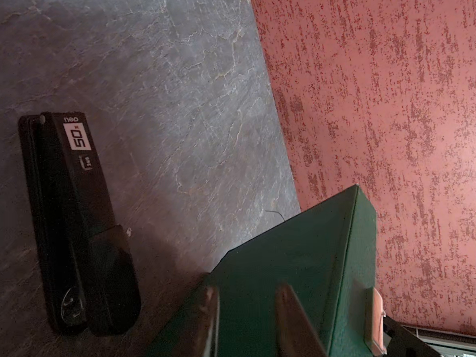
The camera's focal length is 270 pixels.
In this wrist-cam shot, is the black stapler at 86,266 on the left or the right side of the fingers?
left
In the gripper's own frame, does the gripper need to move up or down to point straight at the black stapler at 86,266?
Down
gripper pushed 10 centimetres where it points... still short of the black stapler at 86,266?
No
